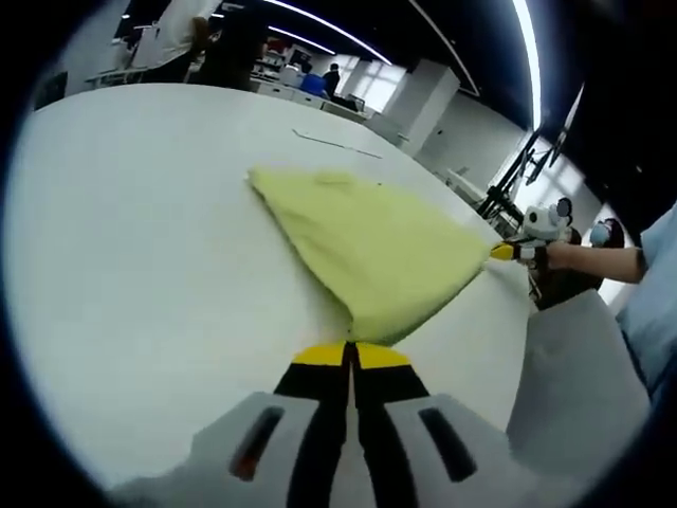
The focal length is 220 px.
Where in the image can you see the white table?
(116, 245)

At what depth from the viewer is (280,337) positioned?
0.380ft

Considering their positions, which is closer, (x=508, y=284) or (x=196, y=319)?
(x=196, y=319)

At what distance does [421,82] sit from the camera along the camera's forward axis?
11.249 ft

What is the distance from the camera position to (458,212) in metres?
0.608

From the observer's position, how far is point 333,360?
3.65 inches

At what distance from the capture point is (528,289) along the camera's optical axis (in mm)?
450

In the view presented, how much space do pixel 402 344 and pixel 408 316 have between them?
0.084 feet

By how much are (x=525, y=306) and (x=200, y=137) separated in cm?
66.1

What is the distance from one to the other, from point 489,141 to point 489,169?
2.215 ft

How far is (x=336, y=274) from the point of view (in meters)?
0.165

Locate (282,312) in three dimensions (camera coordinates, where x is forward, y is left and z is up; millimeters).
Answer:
(128, 40, -39)

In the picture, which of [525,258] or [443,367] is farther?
[525,258]

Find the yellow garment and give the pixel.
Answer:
(370, 249)

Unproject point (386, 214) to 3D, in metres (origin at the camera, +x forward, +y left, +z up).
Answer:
(0.295, -0.052, 0.046)

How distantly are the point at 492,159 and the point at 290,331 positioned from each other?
5.186 meters

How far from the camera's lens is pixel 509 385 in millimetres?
159

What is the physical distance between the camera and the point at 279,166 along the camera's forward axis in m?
0.272

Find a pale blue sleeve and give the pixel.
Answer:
[658, 246]

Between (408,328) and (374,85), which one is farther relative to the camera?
(374,85)
